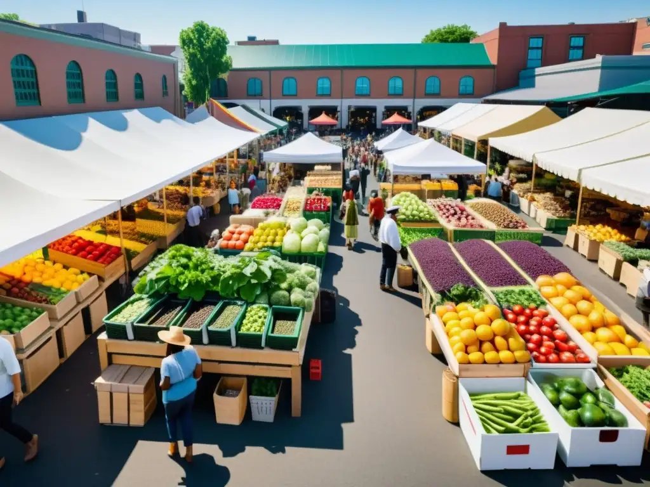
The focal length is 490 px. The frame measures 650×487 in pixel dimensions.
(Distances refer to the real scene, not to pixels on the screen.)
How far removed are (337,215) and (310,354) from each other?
879 centimetres

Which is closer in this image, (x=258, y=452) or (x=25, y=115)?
(x=258, y=452)

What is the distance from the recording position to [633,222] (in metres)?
12.4

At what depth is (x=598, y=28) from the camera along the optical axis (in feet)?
121

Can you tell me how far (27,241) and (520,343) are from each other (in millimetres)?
5755

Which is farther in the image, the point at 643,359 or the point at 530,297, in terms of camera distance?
the point at 530,297

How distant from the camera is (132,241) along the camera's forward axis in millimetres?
10234

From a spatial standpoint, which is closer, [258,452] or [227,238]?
[258,452]

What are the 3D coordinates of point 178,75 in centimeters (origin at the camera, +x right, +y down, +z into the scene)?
(-688, -787, 2302)

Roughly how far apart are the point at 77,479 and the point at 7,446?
1.08m

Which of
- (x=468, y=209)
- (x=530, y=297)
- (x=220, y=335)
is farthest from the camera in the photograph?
(x=468, y=209)

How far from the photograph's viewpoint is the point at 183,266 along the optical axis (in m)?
6.71

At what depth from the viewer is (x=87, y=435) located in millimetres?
5273

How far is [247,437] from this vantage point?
529 cm

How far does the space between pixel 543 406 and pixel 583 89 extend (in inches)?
1006

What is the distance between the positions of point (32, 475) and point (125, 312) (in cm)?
196

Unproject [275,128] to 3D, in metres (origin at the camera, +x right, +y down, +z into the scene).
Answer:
(-2.58, -6.05, 25.78)

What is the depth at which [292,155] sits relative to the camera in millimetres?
15961

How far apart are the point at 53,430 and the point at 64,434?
0.17 meters

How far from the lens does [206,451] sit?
507 cm

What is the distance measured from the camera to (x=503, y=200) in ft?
58.7

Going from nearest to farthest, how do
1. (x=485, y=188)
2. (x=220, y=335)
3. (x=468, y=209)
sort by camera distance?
(x=220, y=335) < (x=468, y=209) < (x=485, y=188)

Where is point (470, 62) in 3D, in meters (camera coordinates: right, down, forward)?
(11.74, -14.61, 39.59)
